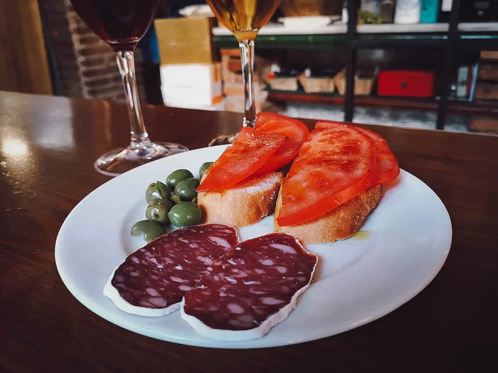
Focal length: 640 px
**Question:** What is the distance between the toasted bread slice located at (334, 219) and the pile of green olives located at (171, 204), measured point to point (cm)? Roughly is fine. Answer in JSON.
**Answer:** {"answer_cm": 10}

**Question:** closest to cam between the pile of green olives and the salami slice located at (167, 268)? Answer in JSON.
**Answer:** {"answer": "salami slice"}

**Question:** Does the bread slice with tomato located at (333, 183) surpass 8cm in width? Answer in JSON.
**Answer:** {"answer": false}

